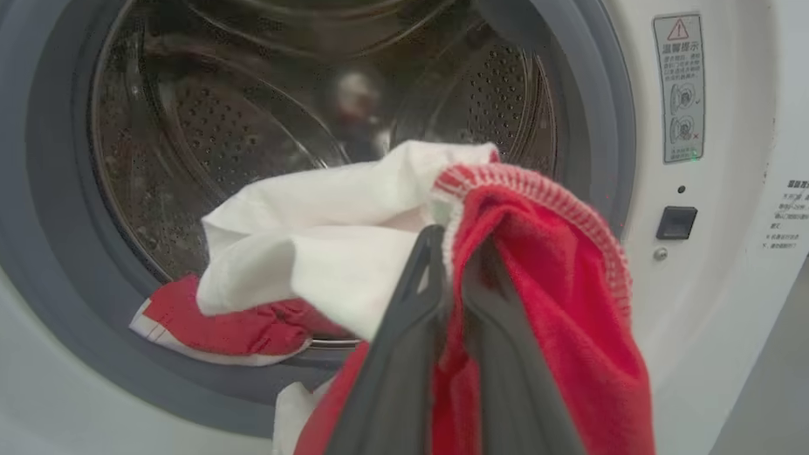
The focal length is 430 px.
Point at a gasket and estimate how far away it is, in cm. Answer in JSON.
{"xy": [7, 211], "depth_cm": 18.3}
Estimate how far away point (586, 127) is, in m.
0.218
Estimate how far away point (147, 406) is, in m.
0.239
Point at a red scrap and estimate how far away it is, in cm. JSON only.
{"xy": [235, 326], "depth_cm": 27.7}
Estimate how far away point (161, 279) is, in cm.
28.1
